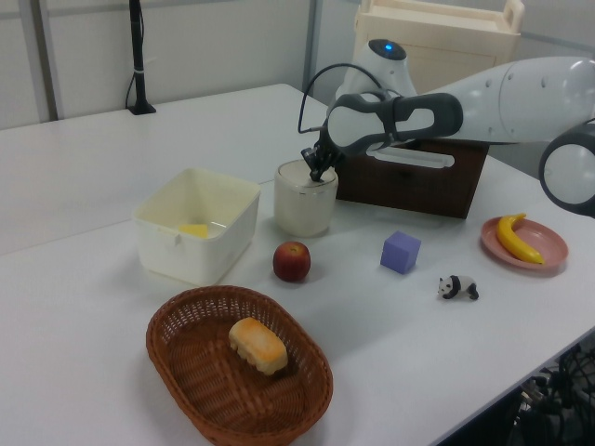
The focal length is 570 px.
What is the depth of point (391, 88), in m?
0.961
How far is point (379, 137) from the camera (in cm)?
87.5
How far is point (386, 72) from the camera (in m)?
0.954
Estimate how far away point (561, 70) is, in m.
0.686
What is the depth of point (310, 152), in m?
1.143
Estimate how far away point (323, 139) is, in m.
1.120
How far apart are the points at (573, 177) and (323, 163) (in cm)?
61.0
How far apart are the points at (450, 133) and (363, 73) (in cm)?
24.2
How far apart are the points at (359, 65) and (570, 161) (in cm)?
45.1
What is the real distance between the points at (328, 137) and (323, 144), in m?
0.024
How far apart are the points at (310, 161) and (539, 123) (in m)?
0.519
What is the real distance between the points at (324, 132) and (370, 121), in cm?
24.1
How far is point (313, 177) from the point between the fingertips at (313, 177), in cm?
1.6
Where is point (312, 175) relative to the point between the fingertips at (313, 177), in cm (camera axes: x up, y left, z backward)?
0.2, 0.3, 2.3
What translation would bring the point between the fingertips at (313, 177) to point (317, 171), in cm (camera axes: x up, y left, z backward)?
1.0, -0.7, 3.0
